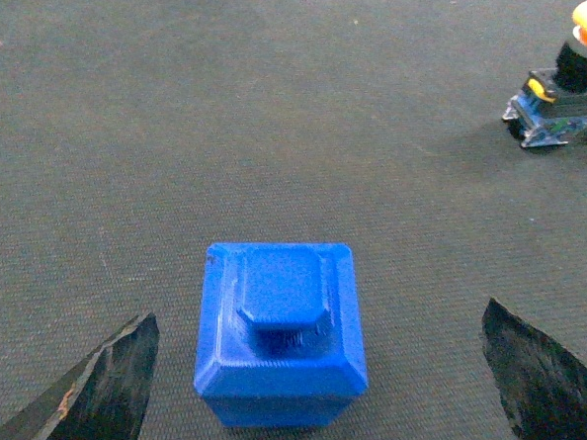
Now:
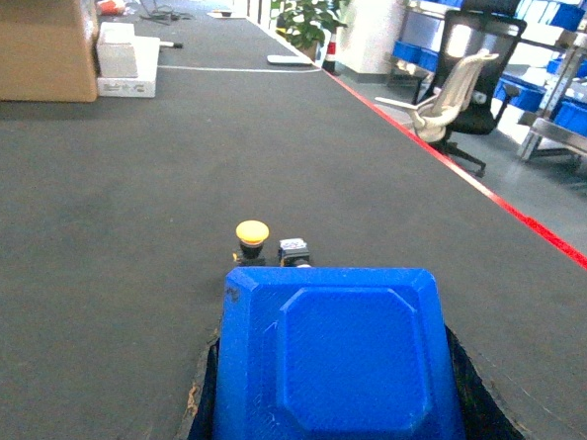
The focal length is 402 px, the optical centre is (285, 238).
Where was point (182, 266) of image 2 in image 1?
[398, 104]
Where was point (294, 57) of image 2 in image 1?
out of view
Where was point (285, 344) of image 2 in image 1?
moved
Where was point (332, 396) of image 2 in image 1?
moved
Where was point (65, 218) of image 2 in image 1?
[177, 6]
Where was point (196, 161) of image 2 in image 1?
out of view
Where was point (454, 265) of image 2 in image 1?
out of view
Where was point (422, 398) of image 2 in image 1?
on the gripper
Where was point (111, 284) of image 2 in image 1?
[274, 127]
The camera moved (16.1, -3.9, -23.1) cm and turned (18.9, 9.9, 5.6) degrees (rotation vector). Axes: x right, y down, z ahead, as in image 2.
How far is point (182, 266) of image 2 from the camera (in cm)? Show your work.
Match in image 1: (398, 104)
Lens distortion: small
With the camera's turn undone = (398, 104) rotated by (-18.9, -9.9, -5.6) degrees = (315, 237)
Parallax in x = 315 − 182 = 133 px
Pixels from centre = 315 − 285 = 30 px
Depth = (focal length × move right − pixels from centre × move ahead) / parallax = (402 × 16.1 − 30 × (-23.1)) / 133 = (6472.2 − (-693)) / 133 = 7165.2 / 133 = 53.9 cm
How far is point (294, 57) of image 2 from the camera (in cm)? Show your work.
Match in image 1: out of view, so can't triangulate
Depth by eye ≈ 158.4 cm
